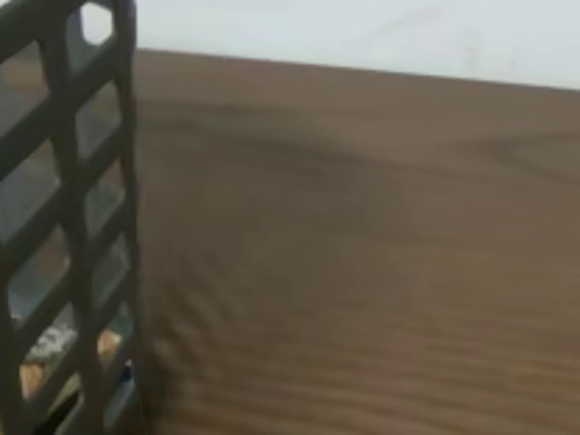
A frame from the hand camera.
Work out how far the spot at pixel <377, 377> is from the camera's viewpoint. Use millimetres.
About 359 mm.

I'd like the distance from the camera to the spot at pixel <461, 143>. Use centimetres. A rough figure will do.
About 53 cm.

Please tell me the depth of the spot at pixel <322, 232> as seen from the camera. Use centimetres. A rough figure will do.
About 45 cm.

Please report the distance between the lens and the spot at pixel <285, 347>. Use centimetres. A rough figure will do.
About 38 cm.

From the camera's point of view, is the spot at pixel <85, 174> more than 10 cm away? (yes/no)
Yes.

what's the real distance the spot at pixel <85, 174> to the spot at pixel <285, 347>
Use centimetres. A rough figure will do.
About 15 cm.

